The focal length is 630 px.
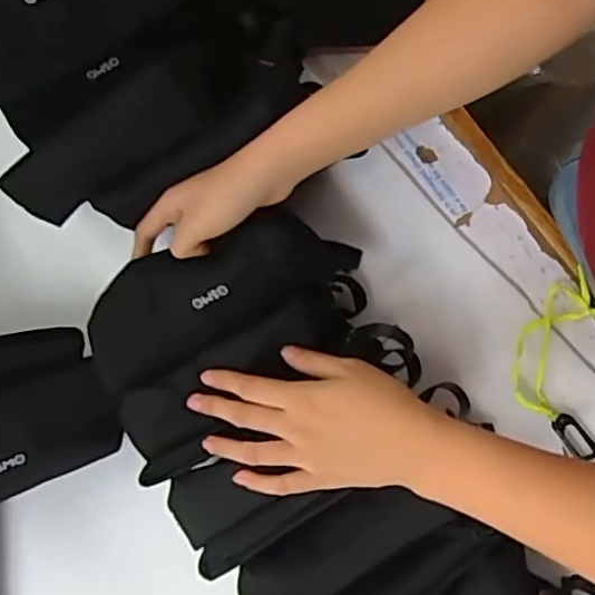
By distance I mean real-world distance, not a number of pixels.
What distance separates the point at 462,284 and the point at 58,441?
0.347 metres

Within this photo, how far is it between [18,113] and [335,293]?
0.283 meters

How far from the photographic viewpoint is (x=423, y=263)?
0.546 metres

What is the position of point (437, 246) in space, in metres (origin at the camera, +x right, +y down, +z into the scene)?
(0.124, -0.045, 0.548)

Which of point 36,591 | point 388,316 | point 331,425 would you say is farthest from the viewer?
point 36,591

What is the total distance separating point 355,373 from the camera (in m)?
0.427

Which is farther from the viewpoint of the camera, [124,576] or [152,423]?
[124,576]

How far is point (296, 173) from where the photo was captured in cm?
44.7

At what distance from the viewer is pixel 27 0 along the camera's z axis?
1.327ft

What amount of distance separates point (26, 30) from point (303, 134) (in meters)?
0.194

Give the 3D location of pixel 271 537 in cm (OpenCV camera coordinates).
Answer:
(-1.6, 16.4, 46.5)

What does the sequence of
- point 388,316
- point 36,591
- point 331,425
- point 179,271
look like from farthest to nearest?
point 36,591, point 388,316, point 179,271, point 331,425

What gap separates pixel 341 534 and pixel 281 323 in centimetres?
15.1

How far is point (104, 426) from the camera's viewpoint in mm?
538

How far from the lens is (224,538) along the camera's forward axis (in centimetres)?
47.1

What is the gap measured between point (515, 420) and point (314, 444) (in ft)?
0.628

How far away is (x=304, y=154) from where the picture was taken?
0.432 metres

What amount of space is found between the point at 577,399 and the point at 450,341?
0.382ft

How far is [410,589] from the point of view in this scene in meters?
0.442

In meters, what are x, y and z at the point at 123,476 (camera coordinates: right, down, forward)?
(-0.154, 0.158, 0.614)

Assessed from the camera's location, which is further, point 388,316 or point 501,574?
point 388,316

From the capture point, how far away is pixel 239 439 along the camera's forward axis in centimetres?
45.8

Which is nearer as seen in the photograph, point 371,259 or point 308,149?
point 308,149
